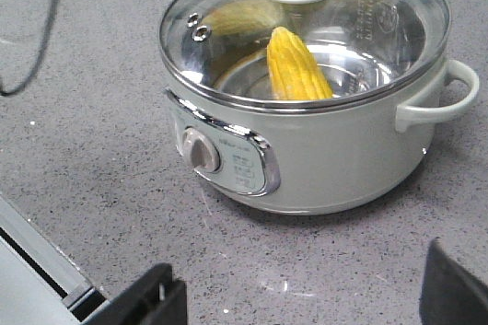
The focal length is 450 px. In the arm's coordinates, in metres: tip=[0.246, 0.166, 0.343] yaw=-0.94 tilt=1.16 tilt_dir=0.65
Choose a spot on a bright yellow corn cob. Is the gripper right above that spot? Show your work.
Bright yellow corn cob: pixel (297, 78)
Going straight down, the gripper lands: below the image
Offset right in the image ≈ -0.003 m
Offset up in the image ≈ 0.284 m
Image right, in the arm's axes = (cos(yaw), sin(yaw)) = (cos(-0.94), sin(-0.94)) = (0.590, -0.808)
Image up, in the arm's axes = (-sin(yaw), cos(yaw)) = (0.808, 0.590)
Move = offset right · image right + offset up · image up = -0.003 · (0.590, -0.808) + 0.284 · (0.808, 0.590) = (0.228, 0.170) m
New position = tip + move = (0.246, 0.166) + (0.228, 0.170) = (0.474, 0.336) m
Length of the move = √(0.228² + 0.170²) = 0.284 m
Lined up (within 0.02 m)? 0.284 ≥ 0.02, so no
